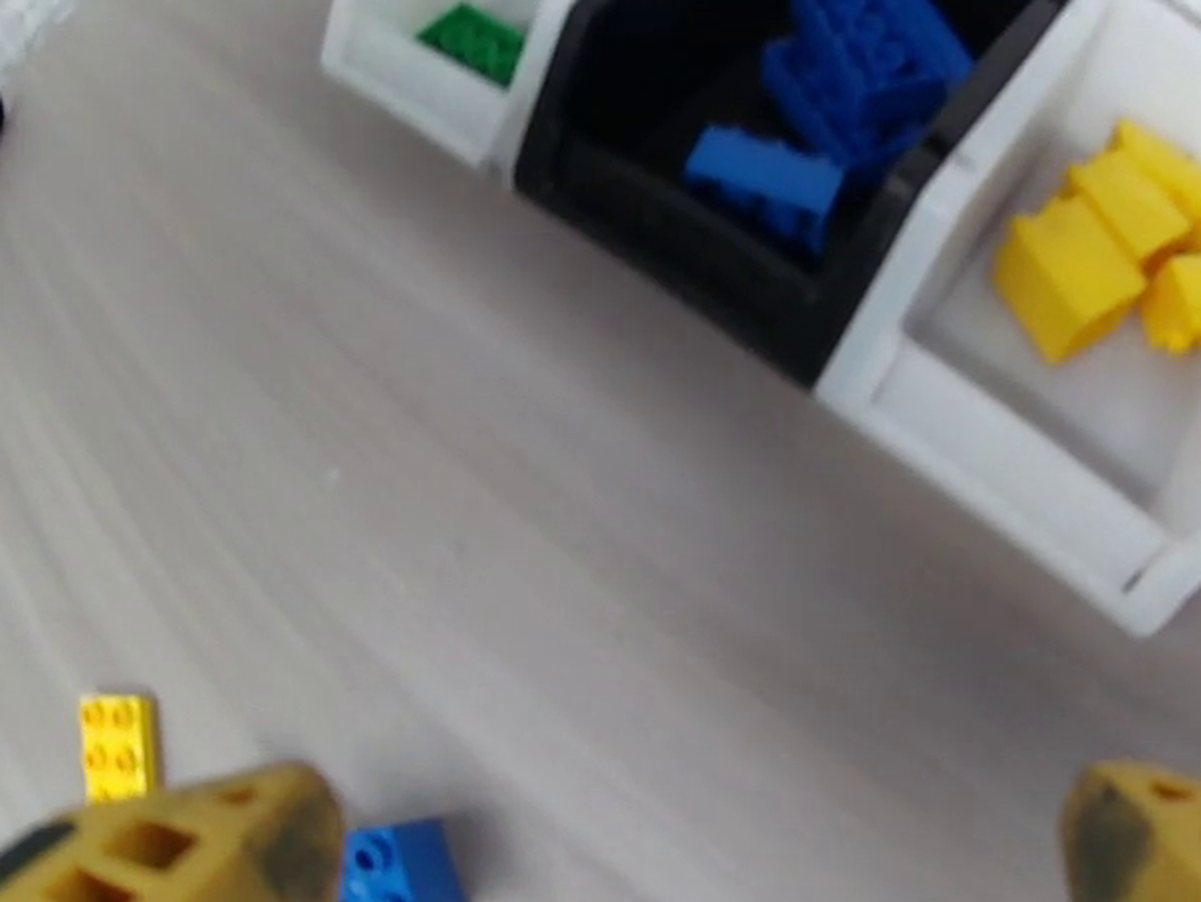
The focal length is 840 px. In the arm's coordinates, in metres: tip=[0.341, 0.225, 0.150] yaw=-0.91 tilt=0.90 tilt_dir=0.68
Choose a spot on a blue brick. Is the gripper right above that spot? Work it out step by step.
Blue brick: at (401, 889)
Going straight down, the gripper lands at: (736, 794)
Offset right in the image ≈ -0.085 m
Offset up in the image ≈ -0.029 m
Image right, in the arm's axes = (cos(yaw), sin(yaw)) = (cos(-0.91), sin(-0.91)) = (0.614, -0.790)
Image up, in the arm's axes = (-sin(yaw), cos(yaw)) = (0.790, 0.614)
Move = offset right × image right + offset up × image up = -0.085 × (0.614, -0.790) + (-0.029) × (0.790, 0.614) = (-0.075, 0.049) m
Target = tip + move = (0.341, 0.225) + (-0.075, 0.049) = (0.266, 0.274) m
Distance to move = √((-0.075)² + 0.049²) = 0.090 m
Lined up (within 0.02 m)? 0.090 ≥ 0.02, so no
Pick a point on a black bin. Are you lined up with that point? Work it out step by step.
Black bin: at (660, 50)
Going straight down, the gripper lands at: (736, 794)
Offset right in the image ≈ -0.021 m
Offset up in the image ≈ 0.235 m
Image right, in the arm's axes = (cos(yaw), sin(yaw)) = (cos(-0.91), sin(-0.91)) = (0.614, -0.790)
Image up, in the arm's axes = (-sin(yaw), cos(yaw)) = (0.790, 0.614)
Move = offset right × image right + offset up × image up = -0.021 × (0.614, -0.790) + 0.235 × (0.790, 0.614) = (0.173, 0.161) m
Target = tip + move = (0.341, 0.225) + (0.173, 0.161) = (0.514, 0.386) m
Distance to move = √(0.173² + 0.161²) = 0.236 m
Lined up (within 0.02 m)? 0.236 ≥ 0.02, so no
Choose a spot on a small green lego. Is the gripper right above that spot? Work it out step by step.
Small green lego: at (467, 34)
Going straight down, the gripper lands at: (736, 794)
Offset right in the image ≈ -0.101 m
Offset up in the image ≈ 0.271 m
Image right, in the arm's axes = (cos(yaw), sin(yaw)) = (cos(-0.91), sin(-0.91)) = (0.614, -0.790)
Image up, in the arm's axes = (-sin(yaw), cos(yaw)) = (0.790, 0.614)
Move = offset right × image right + offset up × image up = -0.101 × (0.614, -0.790) + 0.271 × (0.790, 0.614) = (0.152, 0.246) m
Target = tip + move = (0.341, 0.225) + (0.152, 0.246) = (0.493, 0.471) m
Distance to move = √(0.152² + 0.246²) = 0.289 m
Lined up (within 0.02 m)? 0.289 ≥ 0.02, so no
